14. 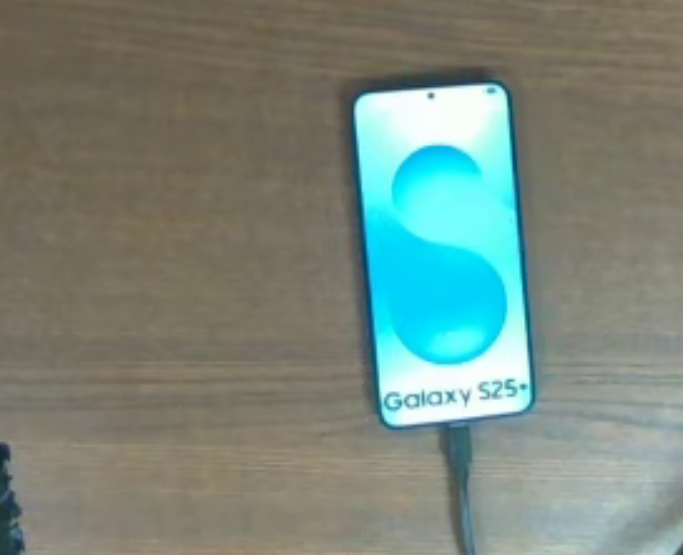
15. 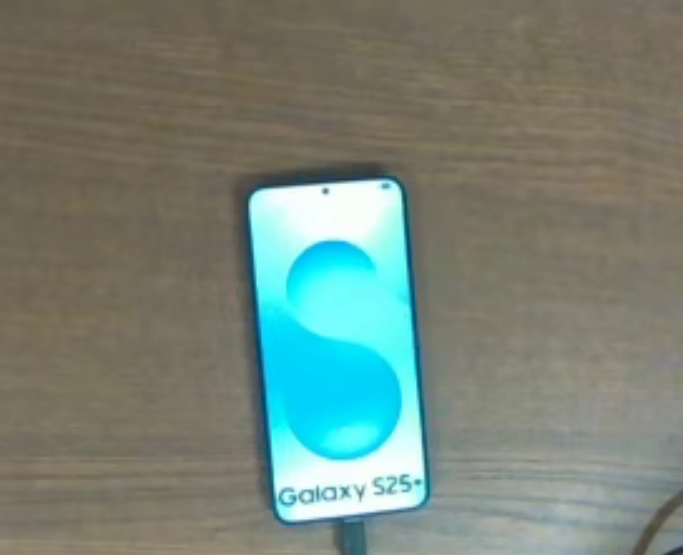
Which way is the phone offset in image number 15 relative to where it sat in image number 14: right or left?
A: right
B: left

B

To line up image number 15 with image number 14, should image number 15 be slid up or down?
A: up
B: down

A

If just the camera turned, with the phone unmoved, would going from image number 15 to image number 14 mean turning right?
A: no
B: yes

A

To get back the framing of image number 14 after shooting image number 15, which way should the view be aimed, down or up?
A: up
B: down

B

